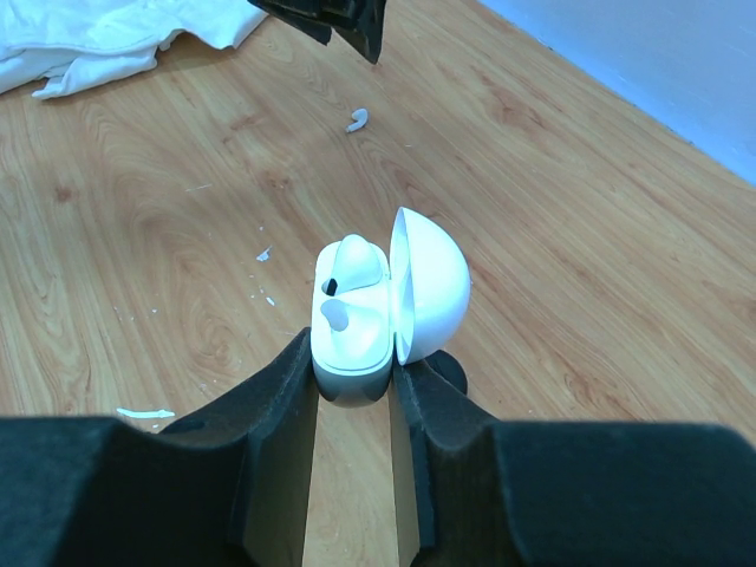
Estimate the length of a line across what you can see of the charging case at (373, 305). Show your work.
True size ≈ 4.5 cm
Edges: (312, 356), (452, 240)
Size in pixels = sqrt((452 - 312)^2 + (356 - 240)^2) = 182 px
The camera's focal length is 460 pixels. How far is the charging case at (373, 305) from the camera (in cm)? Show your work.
Distance = focal length * true size / size in pixels = 460 * 4.5 / 182 = 11.4 cm
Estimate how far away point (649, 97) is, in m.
0.556
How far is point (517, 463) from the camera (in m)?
0.033
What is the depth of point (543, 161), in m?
0.463
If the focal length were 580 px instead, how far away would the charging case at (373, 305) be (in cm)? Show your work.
Distance = focal length * true size / size in pixels = 580 * 4.5 / 182 = 14.3 cm
